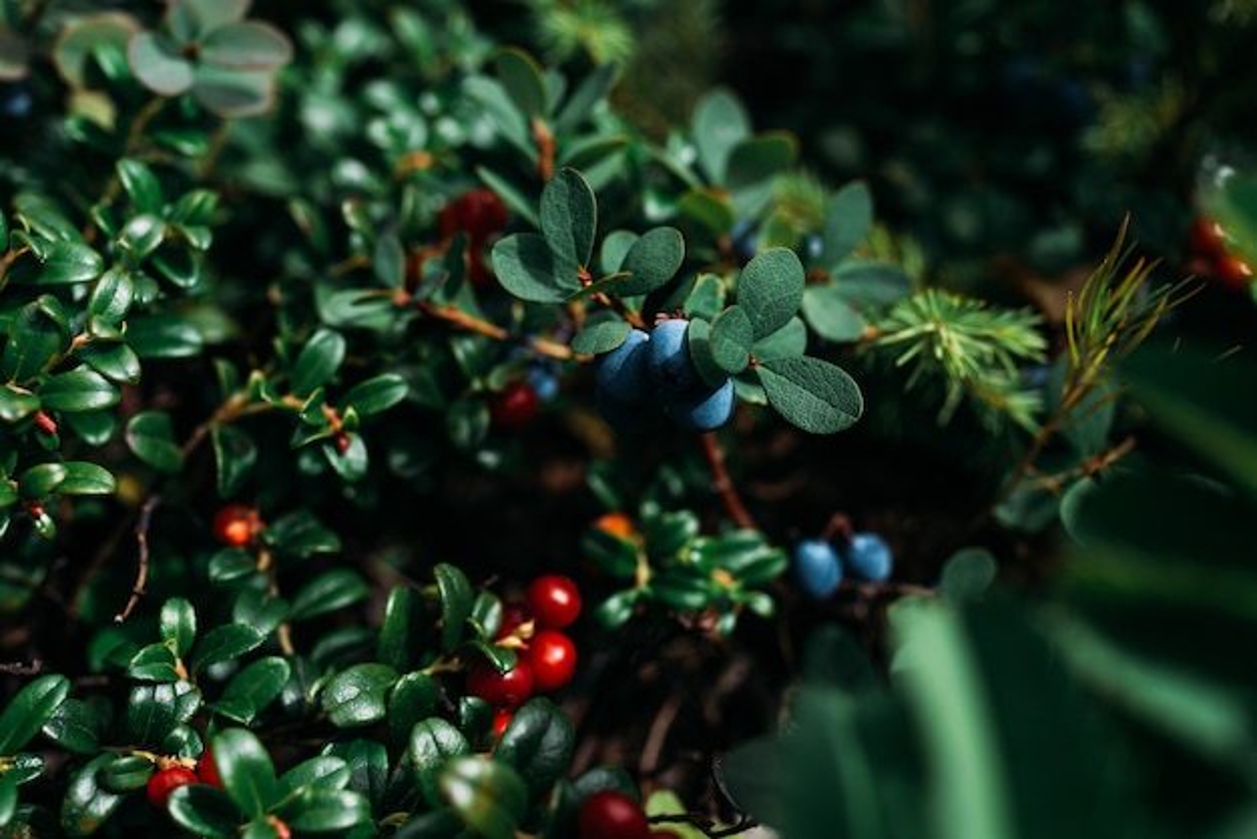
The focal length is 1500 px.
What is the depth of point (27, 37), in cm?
23.6
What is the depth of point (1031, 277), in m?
0.266
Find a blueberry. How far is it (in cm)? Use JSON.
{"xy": [671, 358], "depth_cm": 18.5}
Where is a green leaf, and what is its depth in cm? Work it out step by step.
Pixel: (812, 394)
Edge pixels: (756, 368), (860, 414)
Size in pixels = sqrt((860 - 756)^2 + (414 - 368)^2) = 114 px
Actual size ≈ 1.4 cm
Depth = focal length * actual size / size in pixels = 1500 * 1.4 / 114 = 18.4 cm
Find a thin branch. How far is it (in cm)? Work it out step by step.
Pixel: (141, 556)
Edge pixels: (123, 621), (151, 496)
Size in pixels = sqrt((151 - 123)^2 + (621 - 496)^2) = 128 px
Actual size ≈ 1.8 cm
Depth = focal length * actual size / size in pixels = 1500 * 1.8 / 128 = 21.1 cm
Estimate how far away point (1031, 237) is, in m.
0.276
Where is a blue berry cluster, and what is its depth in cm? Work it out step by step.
Pixel: (659, 382)
Edge pixels: (595, 364), (731, 404)
Size in pixels = sqrt((731 - 595)^2 + (404 - 364)^2) = 142 px
Actual size ≈ 1.8 cm
Depth = focal length * actual size / size in pixels = 1500 * 1.8 / 142 = 19.0 cm
